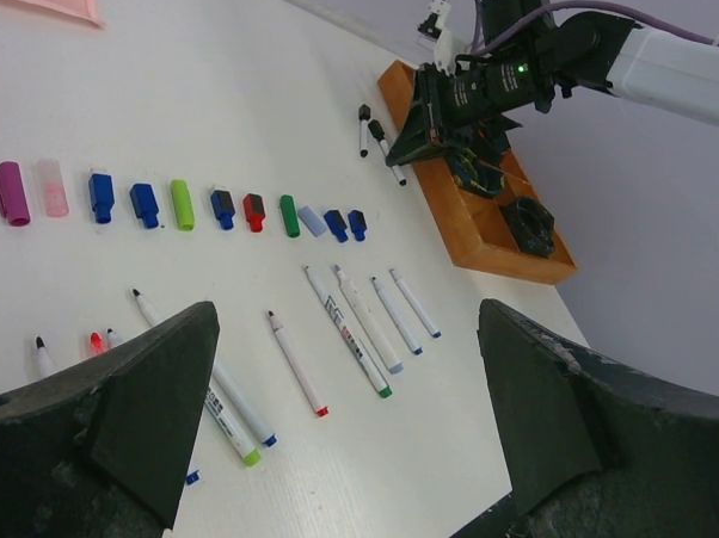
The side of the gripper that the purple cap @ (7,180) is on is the left.
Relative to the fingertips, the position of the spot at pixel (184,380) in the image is lower.
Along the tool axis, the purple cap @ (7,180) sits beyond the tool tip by 13.2cm.
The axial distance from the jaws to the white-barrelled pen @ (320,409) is 4.6cm.
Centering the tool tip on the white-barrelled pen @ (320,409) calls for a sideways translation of 2.1cm to the left.
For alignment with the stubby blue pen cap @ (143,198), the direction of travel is left.
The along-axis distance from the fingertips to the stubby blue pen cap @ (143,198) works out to 16.2cm.
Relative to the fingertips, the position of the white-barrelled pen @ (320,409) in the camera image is lower.
